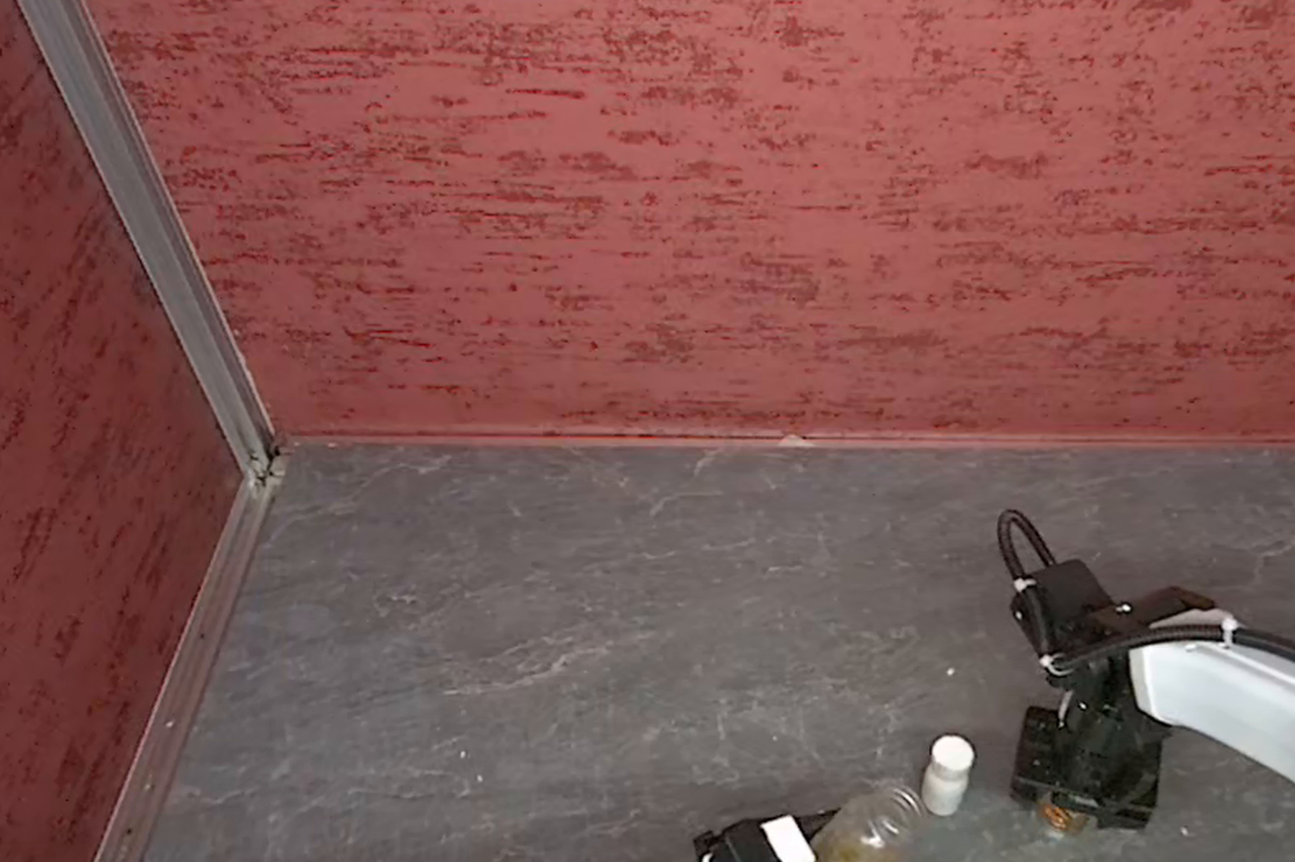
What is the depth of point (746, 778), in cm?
99.6
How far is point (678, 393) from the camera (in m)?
1.226
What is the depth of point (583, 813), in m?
0.980
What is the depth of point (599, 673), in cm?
106.9
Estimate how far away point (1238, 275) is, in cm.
109.8
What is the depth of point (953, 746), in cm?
93.8
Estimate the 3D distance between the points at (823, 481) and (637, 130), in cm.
39.5
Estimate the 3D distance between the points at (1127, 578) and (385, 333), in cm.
76.2
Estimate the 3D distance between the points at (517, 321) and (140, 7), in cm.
38.7
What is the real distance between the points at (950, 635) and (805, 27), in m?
0.528
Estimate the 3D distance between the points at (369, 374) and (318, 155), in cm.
25.1
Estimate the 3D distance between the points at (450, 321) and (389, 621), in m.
0.294
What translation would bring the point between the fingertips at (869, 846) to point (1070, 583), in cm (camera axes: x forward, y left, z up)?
7.0, -14.5, 16.6
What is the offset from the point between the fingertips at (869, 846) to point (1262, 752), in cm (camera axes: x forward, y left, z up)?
-12.8, -19.8, 8.0
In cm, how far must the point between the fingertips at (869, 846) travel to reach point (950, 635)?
36.5
